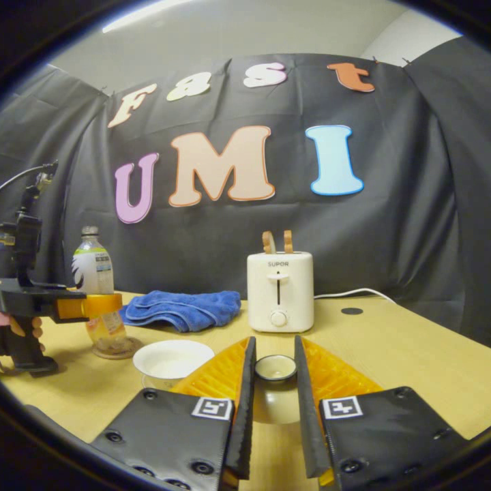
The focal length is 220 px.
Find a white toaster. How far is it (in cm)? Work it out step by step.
Position in the image: (278, 271)
Endpoints: (247, 291), (313, 291)
Apparent size = 313 − 247 = 66 px
Physical size ≈ 13.4 cm
Depth = focal length × physical size / apparent size = 220 × 13.4 / 66 = 44.7 cm
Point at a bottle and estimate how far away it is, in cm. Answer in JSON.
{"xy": [90, 263], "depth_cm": 23.5}
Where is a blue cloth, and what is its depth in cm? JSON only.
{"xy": [193, 312], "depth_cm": 43.1}
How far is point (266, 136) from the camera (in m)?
0.734
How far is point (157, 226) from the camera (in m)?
0.803
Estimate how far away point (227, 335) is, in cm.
42.2
